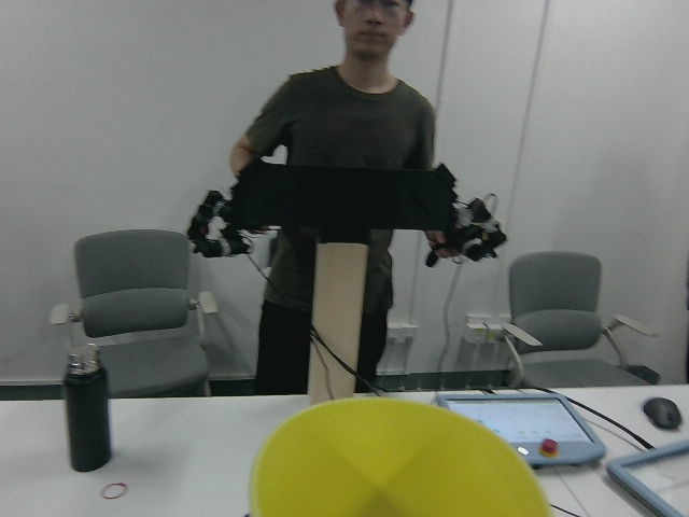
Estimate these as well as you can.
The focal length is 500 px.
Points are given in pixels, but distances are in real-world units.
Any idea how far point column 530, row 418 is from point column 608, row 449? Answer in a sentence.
The actual distance between point column 530, row 418 and point column 608, row 449 is close to 0.14 m.
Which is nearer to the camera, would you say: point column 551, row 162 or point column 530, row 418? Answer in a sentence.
Weighing point column 551, row 162 against point column 530, row 418 for camera distance, the nearer is point column 530, row 418.
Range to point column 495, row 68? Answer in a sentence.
The photo places point column 495, row 68 at a depth of 2.03 m.
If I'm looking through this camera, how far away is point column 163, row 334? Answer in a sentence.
Seen from the camera, point column 163, row 334 lies at a depth of 2.07 m.
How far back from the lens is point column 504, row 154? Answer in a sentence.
Along the camera's viewing axis, point column 504, row 154 is 2.16 m out.
